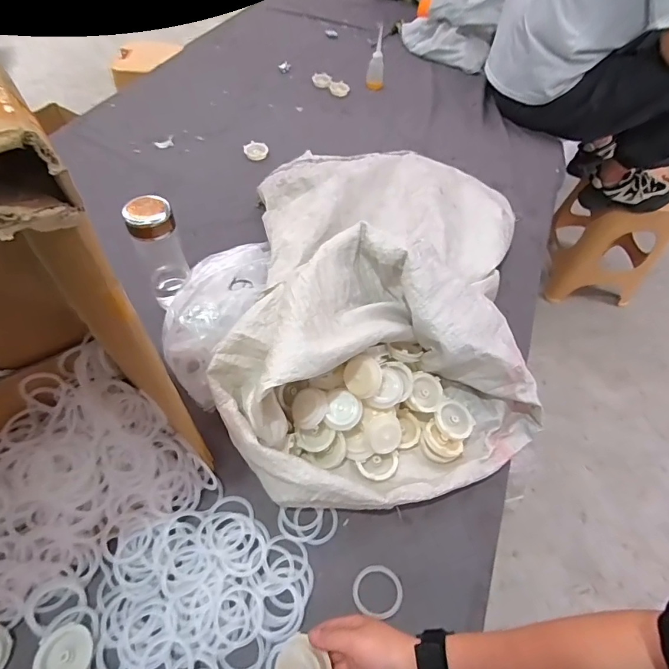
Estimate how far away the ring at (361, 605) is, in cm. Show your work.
Edge pixels: (378, 564), (378, 619)
Actual size ~ 6.6 cm
Size in the image = 619 - 564 = 55 px
Focal length ~ 430 px
Depth = focal length * actual size / size in the image = 430 * 6.6 / 55 = 51.6 cm
